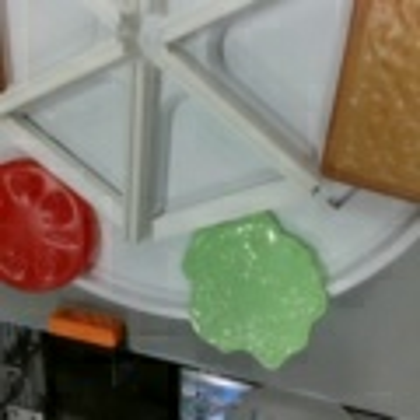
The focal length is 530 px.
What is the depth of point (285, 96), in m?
0.22
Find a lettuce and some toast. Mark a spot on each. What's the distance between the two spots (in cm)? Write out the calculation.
Lettuce: at (257, 288), depth ≈ 24.6 cm
Toast: at (379, 96), depth ≈ 19.1 cm
Difference in the image plane ≈ 8.6 cm
Depth difference = 24.6 - 19.1 = 5.5 cm
Total distance = √(difference in the image plane² + depth difference²) = √(8.6² + 5.5²) = 10.2 cm
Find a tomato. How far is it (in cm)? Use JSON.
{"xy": [43, 225], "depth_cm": 26.9}
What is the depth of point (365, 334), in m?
0.35
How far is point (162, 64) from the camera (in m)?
0.21
